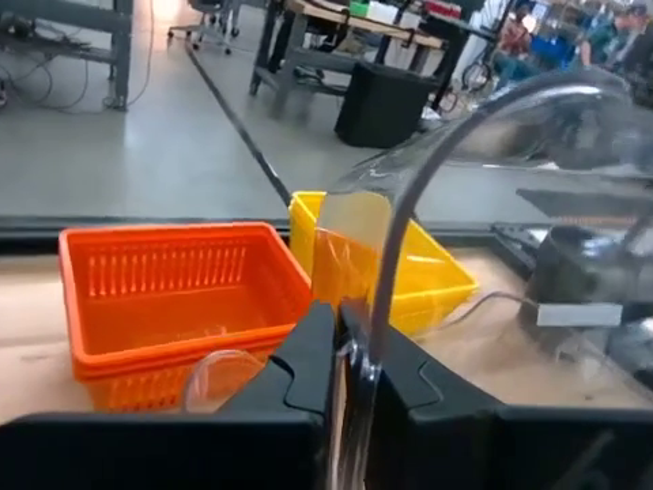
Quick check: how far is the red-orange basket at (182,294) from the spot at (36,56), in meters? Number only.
3.193
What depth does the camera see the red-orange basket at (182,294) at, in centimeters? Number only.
34.6
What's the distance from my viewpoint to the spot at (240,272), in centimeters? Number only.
36.2
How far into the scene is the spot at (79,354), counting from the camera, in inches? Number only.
8.4
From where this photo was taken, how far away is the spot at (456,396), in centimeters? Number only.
6.3
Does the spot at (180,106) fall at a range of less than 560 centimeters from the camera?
yes
